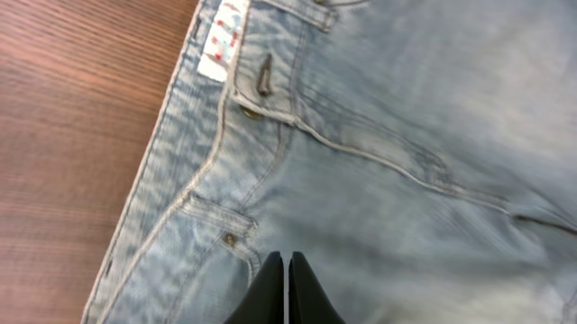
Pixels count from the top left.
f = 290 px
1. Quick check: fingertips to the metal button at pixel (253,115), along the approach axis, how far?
About 11.4 cm along the axis.
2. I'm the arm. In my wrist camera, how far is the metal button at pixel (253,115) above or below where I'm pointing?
I'd say 1.6 cm up.
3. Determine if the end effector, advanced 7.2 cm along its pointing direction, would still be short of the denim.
Yes.
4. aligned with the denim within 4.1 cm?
No.
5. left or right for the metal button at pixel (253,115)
Left.
